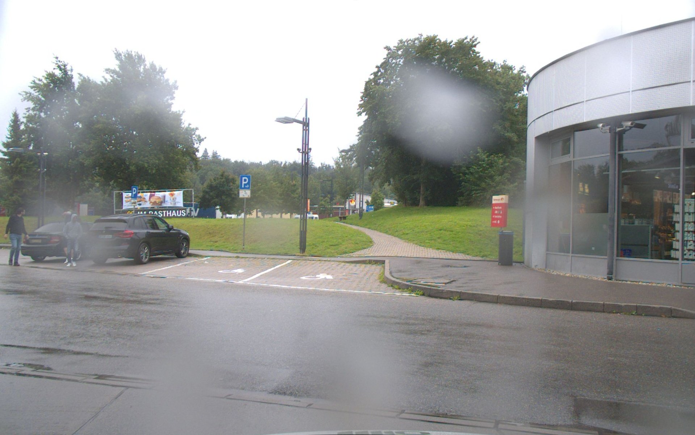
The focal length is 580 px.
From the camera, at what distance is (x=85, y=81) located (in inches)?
1910

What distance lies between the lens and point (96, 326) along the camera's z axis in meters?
8.27

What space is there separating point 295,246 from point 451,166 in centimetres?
2743

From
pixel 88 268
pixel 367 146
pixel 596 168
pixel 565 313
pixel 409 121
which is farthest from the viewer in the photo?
pixel 409 121

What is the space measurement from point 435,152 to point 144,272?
36.0 m

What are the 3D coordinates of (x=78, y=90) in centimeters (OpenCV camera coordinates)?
(-2545, -1090, 5419)

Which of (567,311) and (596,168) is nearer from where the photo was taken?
(567,311)

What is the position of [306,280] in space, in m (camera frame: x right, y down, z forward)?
(-1.17, 1.58, 14.57)

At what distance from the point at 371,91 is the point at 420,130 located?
4.40m

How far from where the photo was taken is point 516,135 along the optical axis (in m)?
41.1

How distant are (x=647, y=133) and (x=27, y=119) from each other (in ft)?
172

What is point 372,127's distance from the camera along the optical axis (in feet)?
145

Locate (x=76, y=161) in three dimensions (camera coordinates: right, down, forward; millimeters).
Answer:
(-25013, -4529, 52878)

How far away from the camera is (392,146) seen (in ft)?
154

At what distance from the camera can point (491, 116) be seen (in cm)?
4484

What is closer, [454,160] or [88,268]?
[88,268]

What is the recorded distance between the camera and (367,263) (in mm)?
19038

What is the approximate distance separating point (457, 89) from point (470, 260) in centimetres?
2465

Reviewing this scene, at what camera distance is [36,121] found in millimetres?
49121

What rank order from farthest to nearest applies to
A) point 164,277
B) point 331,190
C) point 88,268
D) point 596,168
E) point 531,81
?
point 331,190
point 596,168
point 88,268
point 531,81
point 164,277

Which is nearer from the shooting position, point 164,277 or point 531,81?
point 164,277

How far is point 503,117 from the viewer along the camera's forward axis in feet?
141

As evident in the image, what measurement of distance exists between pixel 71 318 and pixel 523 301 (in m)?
7.48
